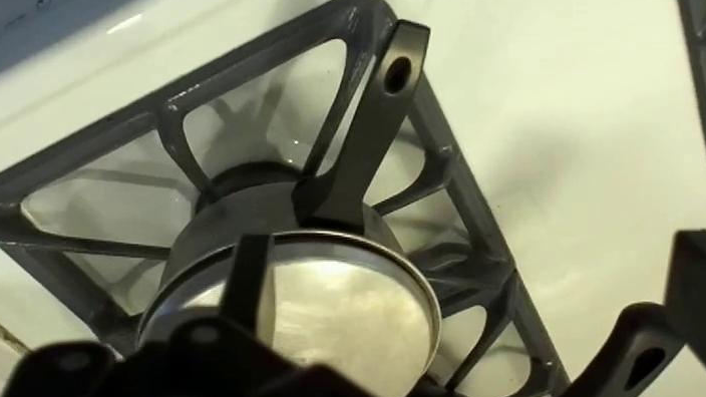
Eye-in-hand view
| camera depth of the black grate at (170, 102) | 38.0cm |
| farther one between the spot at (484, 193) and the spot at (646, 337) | the spot at (484, 193) |
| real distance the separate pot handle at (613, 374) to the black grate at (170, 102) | 26.1cm |
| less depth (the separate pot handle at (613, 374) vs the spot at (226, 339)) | the spot at (226, 339) |
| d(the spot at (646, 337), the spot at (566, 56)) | 15.7cm |
